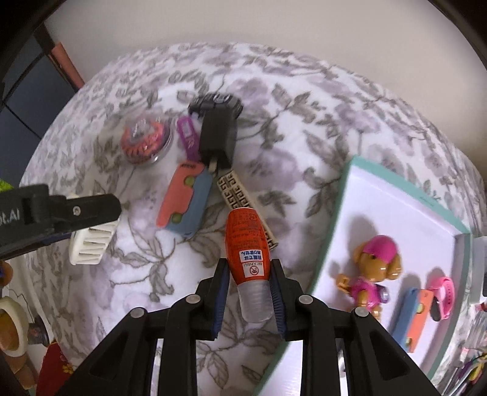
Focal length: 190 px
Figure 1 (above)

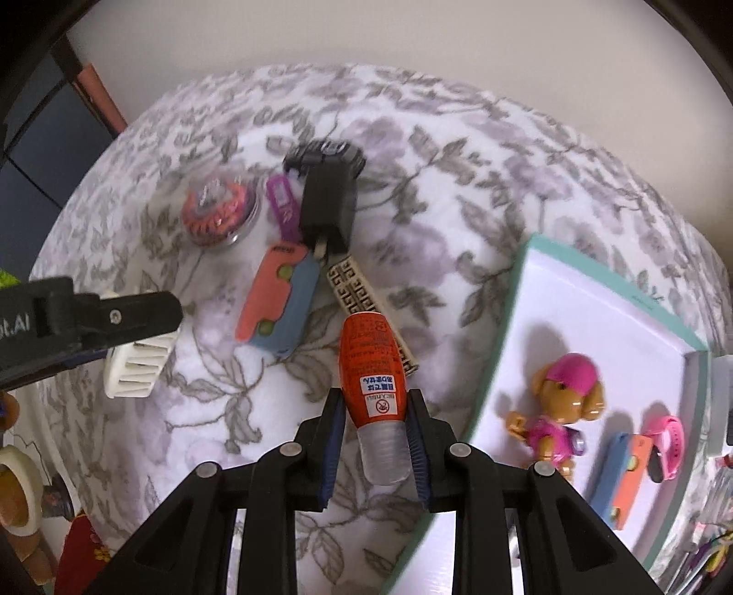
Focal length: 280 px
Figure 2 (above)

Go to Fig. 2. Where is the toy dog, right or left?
right
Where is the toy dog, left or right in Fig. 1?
right
